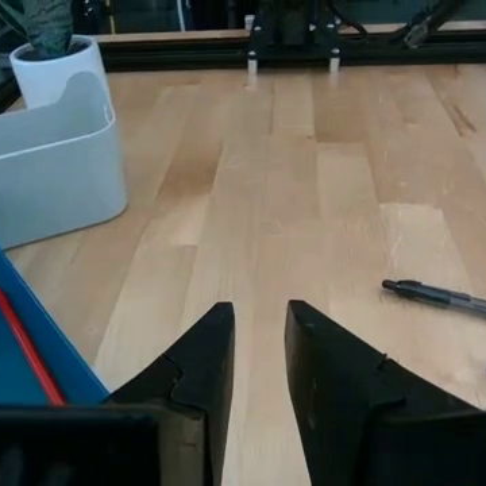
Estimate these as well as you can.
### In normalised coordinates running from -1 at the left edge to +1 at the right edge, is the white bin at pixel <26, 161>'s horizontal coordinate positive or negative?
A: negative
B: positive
A

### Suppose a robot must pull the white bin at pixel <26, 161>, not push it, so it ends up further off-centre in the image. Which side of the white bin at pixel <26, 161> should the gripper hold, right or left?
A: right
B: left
B

